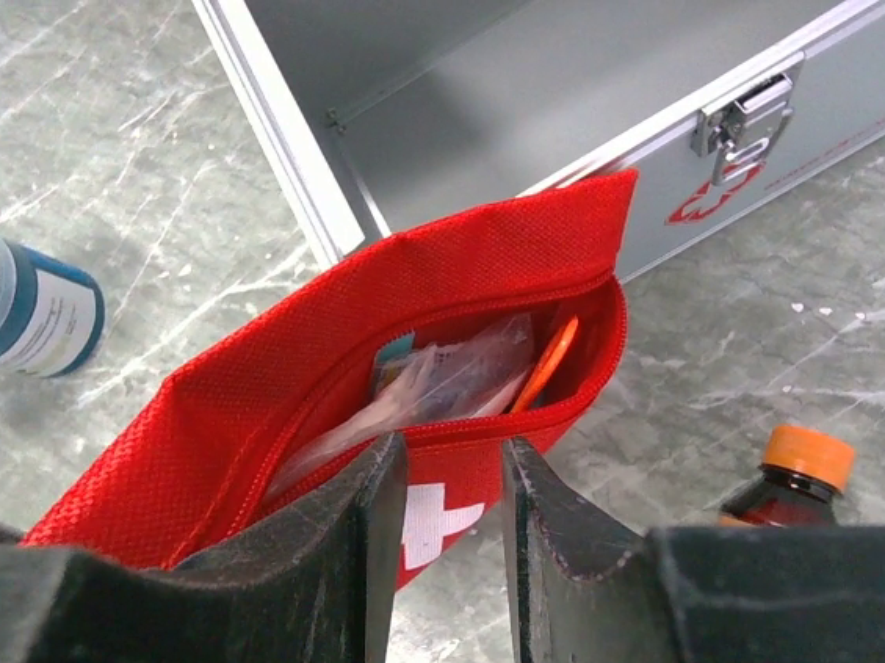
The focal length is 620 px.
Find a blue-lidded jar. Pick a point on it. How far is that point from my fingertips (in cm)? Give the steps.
Where the fingertips would meet: pixel (464, 441), depth ≈ 14.9 cm
Blue-lidded jar: pixel (32, 306), depth ≈ 29.5 cm
Ahead = object depth - fingertip depth = 29.5 - 14.9 = 14.6 cm
Right of the fingertips ≈ -21.2 cm
Down from the fingertips ≈ -4.8 cm
Distance = √(ahead² + right² + down²) = √(14.6² + (-21.2)² + (-4.8)²) = 26.2 cm
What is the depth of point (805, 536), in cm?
3.4
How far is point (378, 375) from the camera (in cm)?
15.6
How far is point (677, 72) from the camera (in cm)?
28.4
